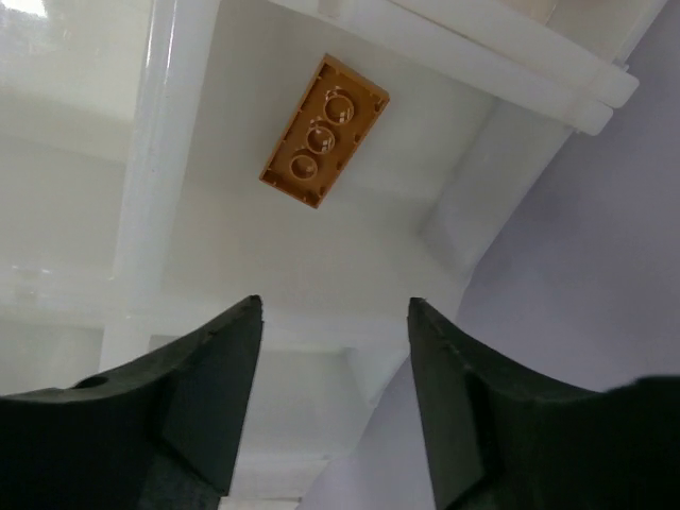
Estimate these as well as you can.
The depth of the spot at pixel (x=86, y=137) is 185 mm.
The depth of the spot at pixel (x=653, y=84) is 187 mm.
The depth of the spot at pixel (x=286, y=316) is 170 mm.
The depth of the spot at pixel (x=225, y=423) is 107 mm.
